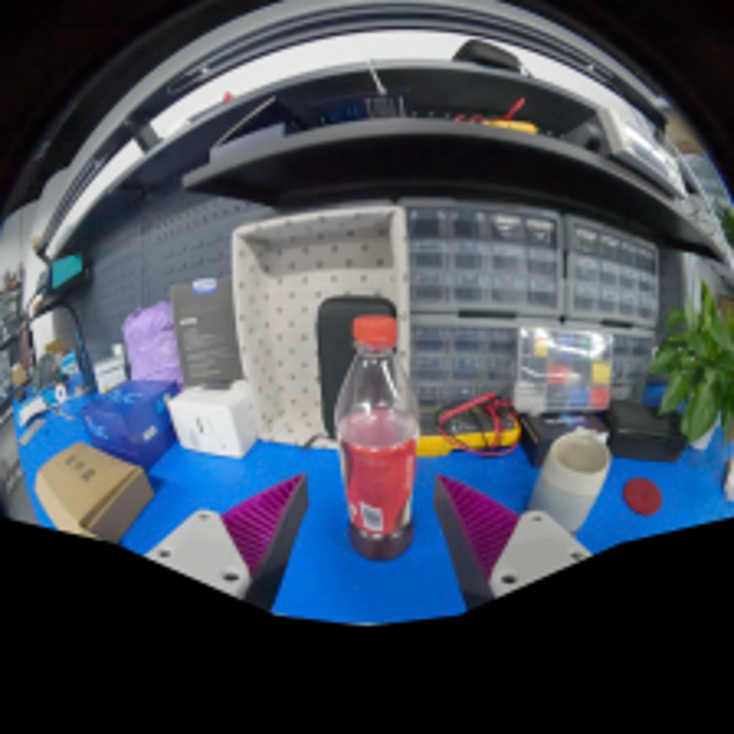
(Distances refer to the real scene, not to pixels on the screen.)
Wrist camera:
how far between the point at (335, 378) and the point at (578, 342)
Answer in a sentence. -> Measured point to point, the point at (335, 378) and the point at (578, 342) are 16.1 inches apart.
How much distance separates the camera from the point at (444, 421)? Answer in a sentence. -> The depth of the point at (444, 421) is 17.6 inches.
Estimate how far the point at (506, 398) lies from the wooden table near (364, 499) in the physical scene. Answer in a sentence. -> I don't see the wooden table anywhere in the frame.
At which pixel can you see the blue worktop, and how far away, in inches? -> (329, 584), 8.9 inches
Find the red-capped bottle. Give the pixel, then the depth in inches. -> (378, 444), 8.1 inches
